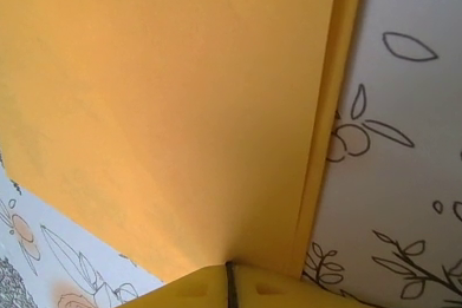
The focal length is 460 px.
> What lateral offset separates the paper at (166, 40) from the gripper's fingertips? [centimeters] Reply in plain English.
Lining my fingers up with the paper at (166, 40) takes a sideways move of 1.1 centimeters to the left.
